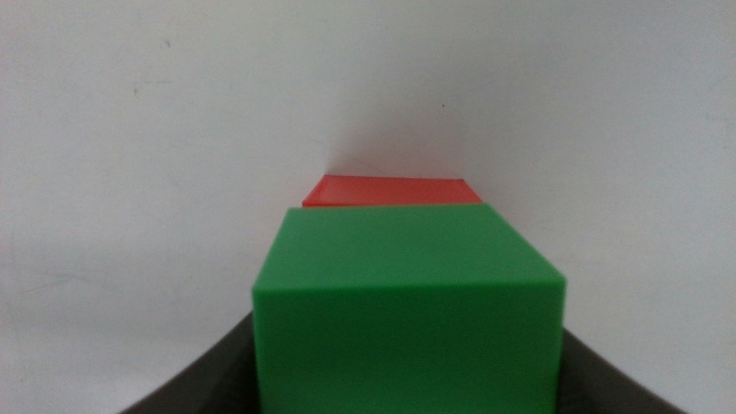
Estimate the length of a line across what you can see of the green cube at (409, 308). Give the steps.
Real span ≈ 5.3 cm
Opposite edges: (254, 308), (562, 308)
Span in pixels = 562 − 254 = 308 px
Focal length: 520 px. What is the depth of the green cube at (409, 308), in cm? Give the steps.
Depth = focal length × real span / span in pixels = 520 × 5.3 / 308 = 8.9 cm
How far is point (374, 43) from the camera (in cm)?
17.4
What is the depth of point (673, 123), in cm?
17.7
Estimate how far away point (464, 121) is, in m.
0.18
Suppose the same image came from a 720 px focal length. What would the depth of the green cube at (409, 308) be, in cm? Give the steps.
Depth = focal length × real span / span in pixels = 720 × 5.3 / 308 = 12.4 cm
